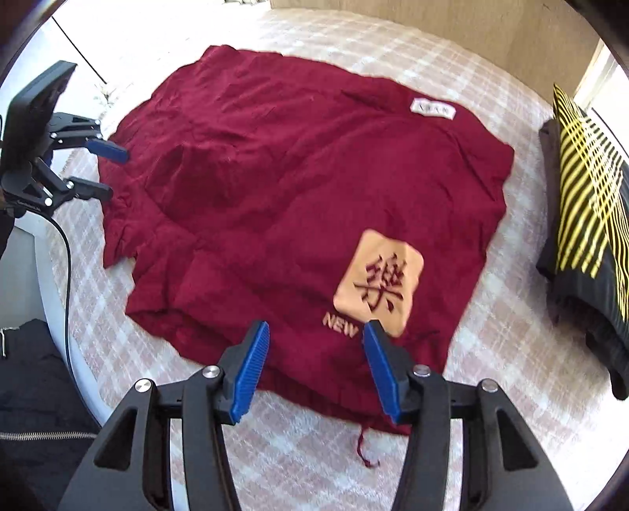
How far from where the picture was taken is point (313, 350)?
0.145m

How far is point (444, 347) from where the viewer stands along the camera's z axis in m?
0.132

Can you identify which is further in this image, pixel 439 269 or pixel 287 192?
pixel 287 192

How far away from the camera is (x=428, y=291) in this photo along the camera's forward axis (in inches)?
5.62

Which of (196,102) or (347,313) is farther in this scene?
(196,102)

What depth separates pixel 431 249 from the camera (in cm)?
15.0

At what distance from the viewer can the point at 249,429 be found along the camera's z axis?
0.154 m

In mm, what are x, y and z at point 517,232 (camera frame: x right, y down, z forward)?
(177, -25, 156)

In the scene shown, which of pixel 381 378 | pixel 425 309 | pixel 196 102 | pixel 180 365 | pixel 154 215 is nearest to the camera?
pixel 381 378

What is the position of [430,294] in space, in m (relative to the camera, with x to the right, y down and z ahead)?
(0.074, 0.021, 0.142)

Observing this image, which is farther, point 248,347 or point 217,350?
point 217,350

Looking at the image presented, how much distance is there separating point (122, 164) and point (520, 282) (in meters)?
0.470

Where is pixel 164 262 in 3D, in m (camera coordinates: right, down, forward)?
(-0.127, 0.001, 0.177)

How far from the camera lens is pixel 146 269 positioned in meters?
0.180

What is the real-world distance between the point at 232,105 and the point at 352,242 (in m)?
0.213

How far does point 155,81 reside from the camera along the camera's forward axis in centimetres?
30.5

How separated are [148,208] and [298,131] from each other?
0.169 m

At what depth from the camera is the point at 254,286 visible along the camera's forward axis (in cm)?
16.4

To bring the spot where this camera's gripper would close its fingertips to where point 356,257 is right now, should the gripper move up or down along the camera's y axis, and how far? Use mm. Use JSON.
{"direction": "up", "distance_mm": 39}

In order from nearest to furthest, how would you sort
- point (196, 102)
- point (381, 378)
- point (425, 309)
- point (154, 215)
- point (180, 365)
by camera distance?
point (381, 378) → point (425, 309) → point (180, 365) → point (154, 215) → point (196, 102)

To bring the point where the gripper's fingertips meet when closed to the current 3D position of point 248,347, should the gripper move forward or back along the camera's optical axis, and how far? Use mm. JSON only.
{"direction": "back", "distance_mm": 36}

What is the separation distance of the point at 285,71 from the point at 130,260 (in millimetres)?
282

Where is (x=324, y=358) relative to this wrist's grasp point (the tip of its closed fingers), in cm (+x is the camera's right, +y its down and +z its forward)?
(0.5, 2.3, 1.3)

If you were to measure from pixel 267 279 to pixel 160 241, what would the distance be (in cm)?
11.1

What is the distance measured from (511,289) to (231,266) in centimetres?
22.0

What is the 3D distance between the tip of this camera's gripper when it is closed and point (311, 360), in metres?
0.028

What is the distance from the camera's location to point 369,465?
13.3cm
